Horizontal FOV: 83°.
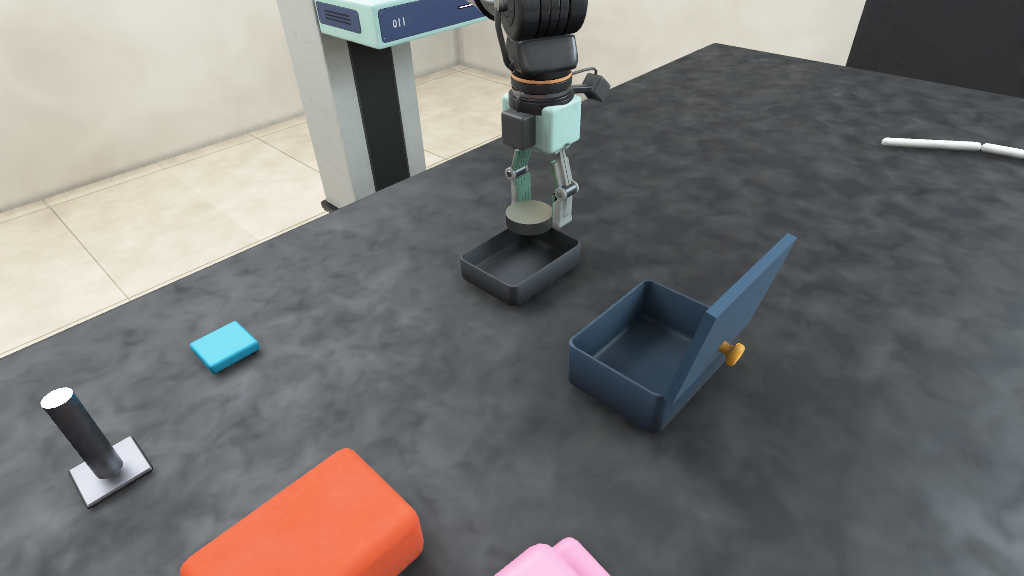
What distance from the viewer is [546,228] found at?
0.672 m

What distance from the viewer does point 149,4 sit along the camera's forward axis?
240.7 cm

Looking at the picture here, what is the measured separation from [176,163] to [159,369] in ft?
8.171

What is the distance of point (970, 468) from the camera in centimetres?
45.6

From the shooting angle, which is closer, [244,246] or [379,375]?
[379,375]

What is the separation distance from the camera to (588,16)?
2.916 m

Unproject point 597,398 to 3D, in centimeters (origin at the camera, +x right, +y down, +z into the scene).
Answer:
(7.6, 9.8, 51.5)

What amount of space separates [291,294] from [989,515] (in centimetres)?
66.5

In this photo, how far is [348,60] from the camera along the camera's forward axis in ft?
4.796

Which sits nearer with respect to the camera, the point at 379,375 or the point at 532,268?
the point at 379,375

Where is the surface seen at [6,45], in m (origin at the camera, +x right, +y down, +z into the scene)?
(-1.869, -0.897, 2.141)

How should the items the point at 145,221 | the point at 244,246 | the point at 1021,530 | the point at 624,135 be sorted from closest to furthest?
the point at 1021,530 → the point at 624,135 → the point at 244,246 → the point at 145,221

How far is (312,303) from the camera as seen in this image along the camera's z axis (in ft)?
2.118

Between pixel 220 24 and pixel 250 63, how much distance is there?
20.9 cm

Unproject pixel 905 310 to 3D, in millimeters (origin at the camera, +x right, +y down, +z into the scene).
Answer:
(414, 24, 609)

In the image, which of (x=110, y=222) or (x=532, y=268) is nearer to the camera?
(x=532, y=268)

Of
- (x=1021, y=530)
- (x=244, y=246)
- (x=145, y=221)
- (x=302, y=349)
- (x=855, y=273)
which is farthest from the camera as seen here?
(x=145, y=221)

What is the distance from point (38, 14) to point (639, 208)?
8.391ft

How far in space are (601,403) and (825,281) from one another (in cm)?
32.4

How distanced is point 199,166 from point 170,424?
2.479 metres

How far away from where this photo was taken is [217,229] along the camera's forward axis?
2179 mm

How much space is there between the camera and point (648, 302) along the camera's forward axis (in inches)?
23.40

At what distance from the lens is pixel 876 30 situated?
4.793 ft
